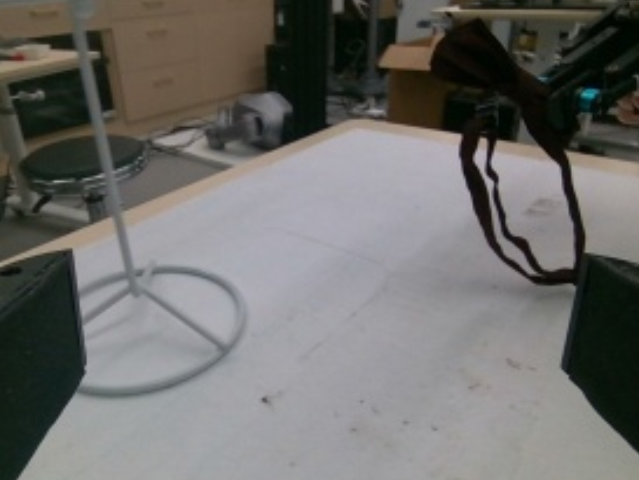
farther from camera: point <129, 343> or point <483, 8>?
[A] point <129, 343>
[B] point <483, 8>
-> B
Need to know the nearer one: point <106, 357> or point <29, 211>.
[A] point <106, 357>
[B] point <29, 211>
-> A
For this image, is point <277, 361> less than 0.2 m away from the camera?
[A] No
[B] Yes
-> A
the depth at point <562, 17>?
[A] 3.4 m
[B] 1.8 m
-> B
